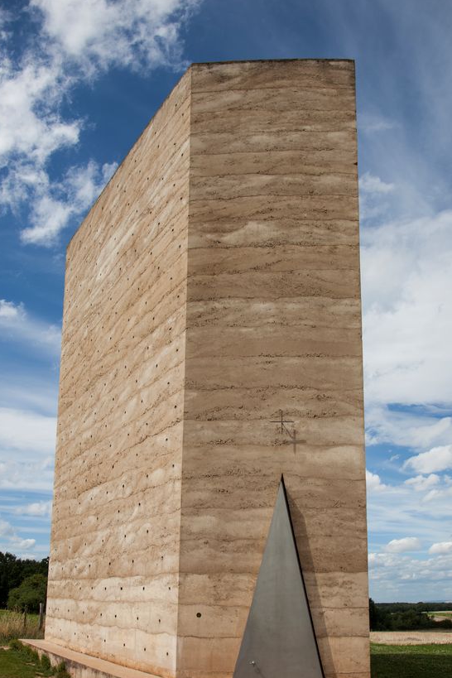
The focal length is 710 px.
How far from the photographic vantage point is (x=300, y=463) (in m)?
11.1

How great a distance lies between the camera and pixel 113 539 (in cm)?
1491

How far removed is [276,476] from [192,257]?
13.3ft

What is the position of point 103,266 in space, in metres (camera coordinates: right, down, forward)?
(-3.17, -1.87, 18.67)

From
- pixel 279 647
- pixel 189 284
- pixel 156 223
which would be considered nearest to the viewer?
pixel 279 647

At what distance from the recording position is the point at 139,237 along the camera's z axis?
1571cm

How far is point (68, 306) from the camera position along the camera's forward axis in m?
22.6

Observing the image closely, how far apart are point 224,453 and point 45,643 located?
34.7 feet

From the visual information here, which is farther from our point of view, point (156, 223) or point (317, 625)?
point (156, 223)

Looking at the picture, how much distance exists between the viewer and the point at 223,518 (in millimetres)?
11025

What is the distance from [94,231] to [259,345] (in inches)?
389

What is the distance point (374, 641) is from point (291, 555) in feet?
81.5

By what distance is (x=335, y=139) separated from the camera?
42.0 ft

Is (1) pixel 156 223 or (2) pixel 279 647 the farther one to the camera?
(1) pixel 156 223

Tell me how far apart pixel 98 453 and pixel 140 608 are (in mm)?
5034

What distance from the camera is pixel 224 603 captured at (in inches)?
420

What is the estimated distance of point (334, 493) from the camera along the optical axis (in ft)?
36.1

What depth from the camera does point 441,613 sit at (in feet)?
223

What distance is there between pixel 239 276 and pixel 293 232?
1.21 m

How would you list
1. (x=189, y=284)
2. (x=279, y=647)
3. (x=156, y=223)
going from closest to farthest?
(x=279, y=647), (x=189, y=284), (x=156, y=223)

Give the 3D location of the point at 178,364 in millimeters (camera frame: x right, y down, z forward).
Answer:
(-813, 439, 12210)

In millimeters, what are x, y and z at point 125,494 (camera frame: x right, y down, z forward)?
(-2041, 3158, 14446)

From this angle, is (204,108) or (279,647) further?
(204,108)
